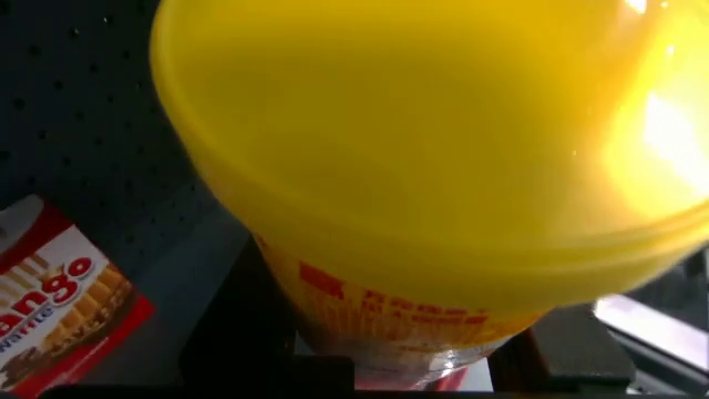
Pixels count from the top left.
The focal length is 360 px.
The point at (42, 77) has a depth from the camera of 24 centimeters.
